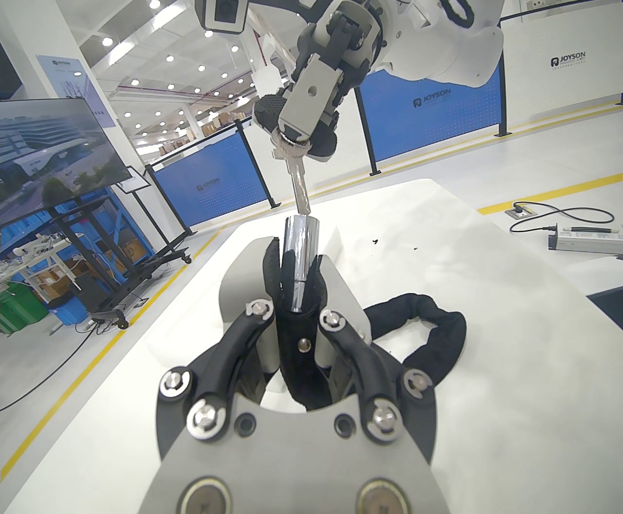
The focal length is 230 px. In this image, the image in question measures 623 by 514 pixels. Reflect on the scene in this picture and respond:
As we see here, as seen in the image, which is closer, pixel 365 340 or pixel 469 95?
pixel 365 340

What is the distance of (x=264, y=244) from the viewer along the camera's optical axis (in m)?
0.119

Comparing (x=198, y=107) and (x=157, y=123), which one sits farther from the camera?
(x=198, y=107)

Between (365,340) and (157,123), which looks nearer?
(365,340)

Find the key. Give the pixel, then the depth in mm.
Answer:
(300, 189), 139 mm

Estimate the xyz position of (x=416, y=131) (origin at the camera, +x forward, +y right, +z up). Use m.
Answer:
(2.641, 1.378, 1.511)

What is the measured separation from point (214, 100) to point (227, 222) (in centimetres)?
312.6

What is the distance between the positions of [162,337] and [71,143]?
2.604 meters

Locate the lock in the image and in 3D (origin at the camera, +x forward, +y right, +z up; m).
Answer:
[300,247], at (0.119, 0.001, 0.007)

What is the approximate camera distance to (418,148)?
2.775 metres

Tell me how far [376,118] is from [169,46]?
149.00 inches

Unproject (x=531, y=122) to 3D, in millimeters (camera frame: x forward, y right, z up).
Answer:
(2503, 2754, 1637)

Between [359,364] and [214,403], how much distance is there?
0.043 meters

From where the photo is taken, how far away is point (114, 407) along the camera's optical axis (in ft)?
0.922

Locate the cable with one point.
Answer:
(430, 335)

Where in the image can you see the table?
(510, 317)

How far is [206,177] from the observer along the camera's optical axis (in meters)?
3.273

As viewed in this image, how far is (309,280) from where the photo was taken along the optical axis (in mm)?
115

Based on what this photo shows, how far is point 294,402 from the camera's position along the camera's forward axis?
21.9cm

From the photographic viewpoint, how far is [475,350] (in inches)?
8.07

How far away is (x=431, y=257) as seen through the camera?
1.115 ft
